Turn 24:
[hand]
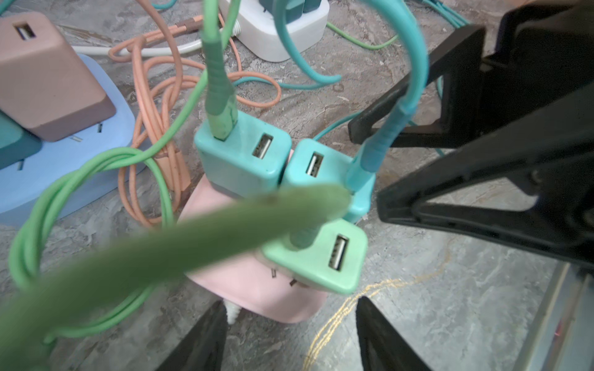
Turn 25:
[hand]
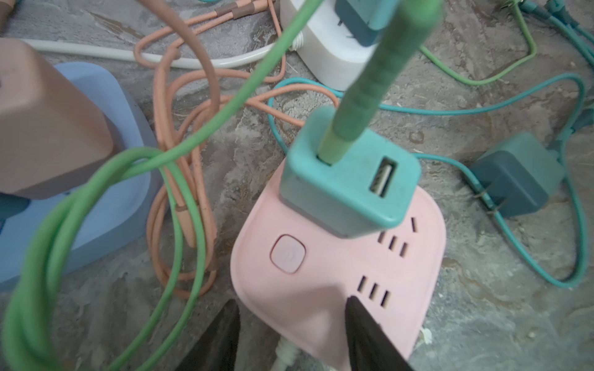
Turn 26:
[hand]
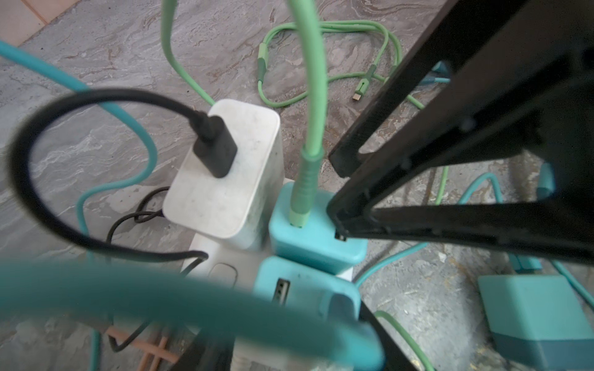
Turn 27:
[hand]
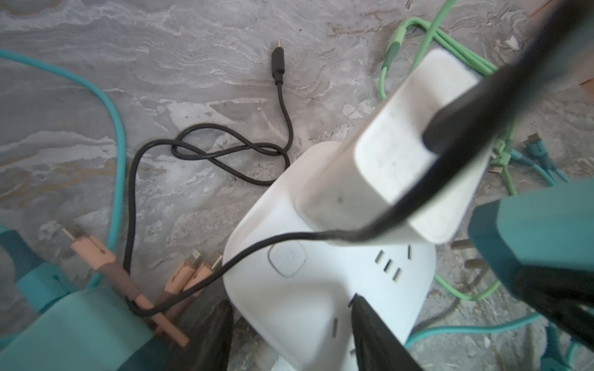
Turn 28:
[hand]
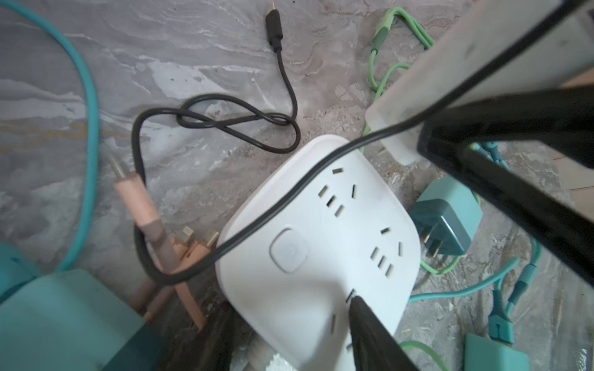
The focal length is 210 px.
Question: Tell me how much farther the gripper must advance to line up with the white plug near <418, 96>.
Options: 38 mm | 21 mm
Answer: 21 mm

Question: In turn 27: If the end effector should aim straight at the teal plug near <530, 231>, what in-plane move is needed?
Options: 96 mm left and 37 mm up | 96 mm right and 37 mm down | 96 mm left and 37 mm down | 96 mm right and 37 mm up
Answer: 96 mm right and 37 mm up

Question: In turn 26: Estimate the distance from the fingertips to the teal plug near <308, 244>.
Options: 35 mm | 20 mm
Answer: 35 mm

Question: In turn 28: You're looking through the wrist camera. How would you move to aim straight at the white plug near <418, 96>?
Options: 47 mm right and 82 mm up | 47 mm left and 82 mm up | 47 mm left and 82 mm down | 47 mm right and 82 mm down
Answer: 47 mm right and 82 mm up

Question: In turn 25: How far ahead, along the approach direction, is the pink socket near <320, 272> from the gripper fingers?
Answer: 9 mm

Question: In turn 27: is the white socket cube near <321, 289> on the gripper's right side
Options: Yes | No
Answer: Yes

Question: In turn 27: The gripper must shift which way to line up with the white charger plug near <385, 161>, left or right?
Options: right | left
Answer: right

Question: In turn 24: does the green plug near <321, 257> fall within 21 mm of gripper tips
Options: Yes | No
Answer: No

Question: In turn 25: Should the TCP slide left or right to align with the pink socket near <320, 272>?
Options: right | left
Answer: right

